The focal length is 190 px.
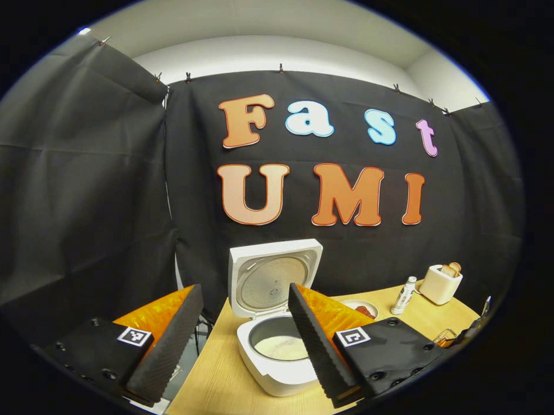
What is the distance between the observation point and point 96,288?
32.6 centimetres

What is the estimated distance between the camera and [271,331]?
435 millimetres

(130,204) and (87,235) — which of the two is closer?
(87,235)

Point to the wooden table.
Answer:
(221,379)

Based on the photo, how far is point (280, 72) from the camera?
78.3 cm

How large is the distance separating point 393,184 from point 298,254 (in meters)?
0.726

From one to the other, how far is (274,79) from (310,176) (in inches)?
25.03

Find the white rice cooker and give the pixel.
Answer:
[274, 379]

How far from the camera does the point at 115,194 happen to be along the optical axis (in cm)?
47.7

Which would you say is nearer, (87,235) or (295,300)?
(295,300)

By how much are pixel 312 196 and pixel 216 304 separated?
896 mm

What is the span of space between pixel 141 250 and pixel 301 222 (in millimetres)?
714

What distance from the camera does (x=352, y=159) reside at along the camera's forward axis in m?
0.817

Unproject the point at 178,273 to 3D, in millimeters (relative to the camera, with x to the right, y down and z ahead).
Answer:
(-536, 427, 881)

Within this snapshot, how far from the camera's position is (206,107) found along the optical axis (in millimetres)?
807

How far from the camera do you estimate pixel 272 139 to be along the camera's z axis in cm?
81.8

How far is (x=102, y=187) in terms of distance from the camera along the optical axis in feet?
1.366

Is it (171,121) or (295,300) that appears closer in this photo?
(295,300)

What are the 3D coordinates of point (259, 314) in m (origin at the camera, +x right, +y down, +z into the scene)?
(-0.035, 0.333, 0.436)
